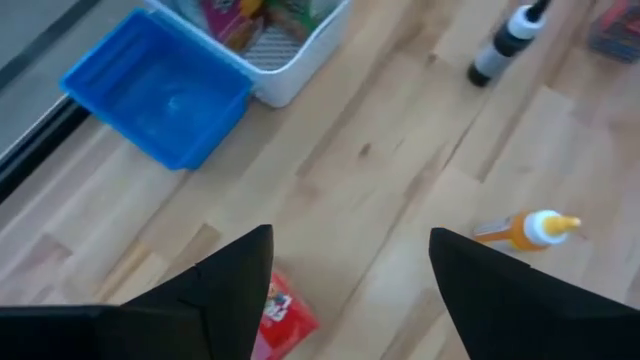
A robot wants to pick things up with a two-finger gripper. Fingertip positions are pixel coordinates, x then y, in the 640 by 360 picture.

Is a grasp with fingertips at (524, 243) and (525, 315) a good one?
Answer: No

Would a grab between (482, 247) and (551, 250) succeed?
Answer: No

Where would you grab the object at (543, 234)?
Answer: [[506, 213], [578, 247]]

